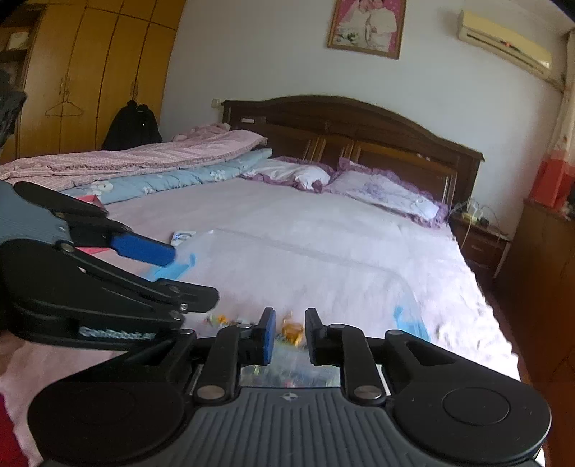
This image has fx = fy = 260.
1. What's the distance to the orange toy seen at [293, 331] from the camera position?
I'd say 38.0 centimetres.
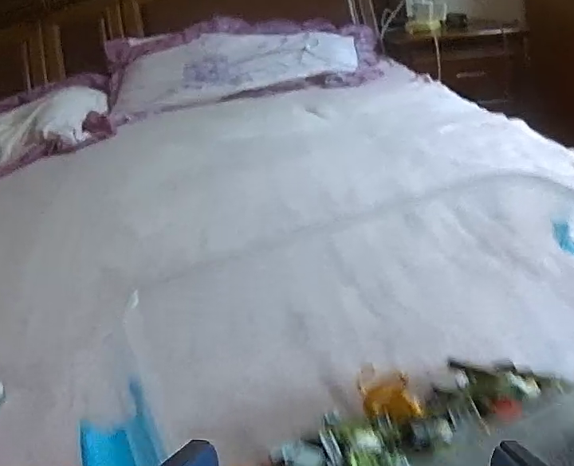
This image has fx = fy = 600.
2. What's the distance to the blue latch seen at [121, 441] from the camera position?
I'd say 26.3 centimetres.
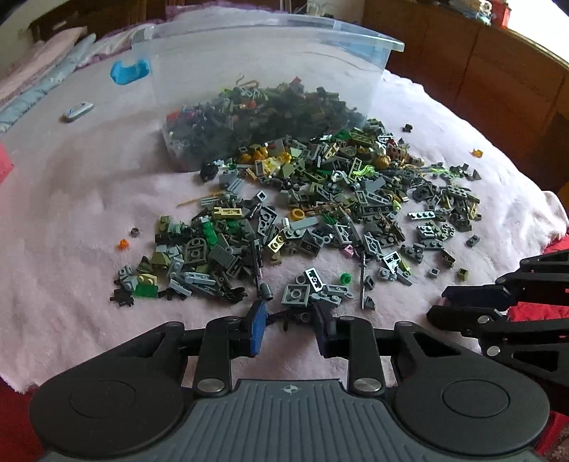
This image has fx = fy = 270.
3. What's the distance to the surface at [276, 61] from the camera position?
I'd say 19.7 centimetres.
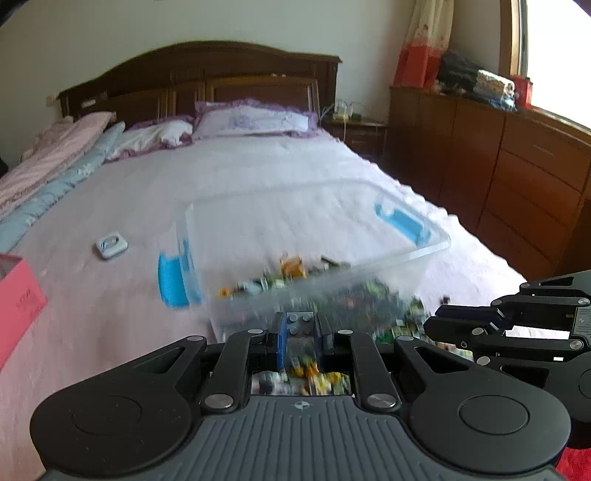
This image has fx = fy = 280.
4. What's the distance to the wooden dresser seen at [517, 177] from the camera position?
I'd say 101.0 centimetres.
